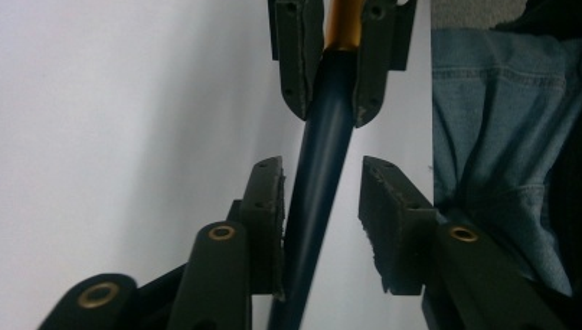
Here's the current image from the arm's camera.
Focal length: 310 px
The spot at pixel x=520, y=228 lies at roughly 25.7 cm from the camera.
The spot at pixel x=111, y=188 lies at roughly 20.3 cm from the camera.
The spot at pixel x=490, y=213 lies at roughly 27.8 cm from the camera.
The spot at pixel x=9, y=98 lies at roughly 22.2 cm from the camera.
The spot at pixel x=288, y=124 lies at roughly 20.7 cm from the camera.
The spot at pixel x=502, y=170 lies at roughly 27.5 cm from the camera.
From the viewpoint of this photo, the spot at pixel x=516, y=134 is 27.6 cm away.
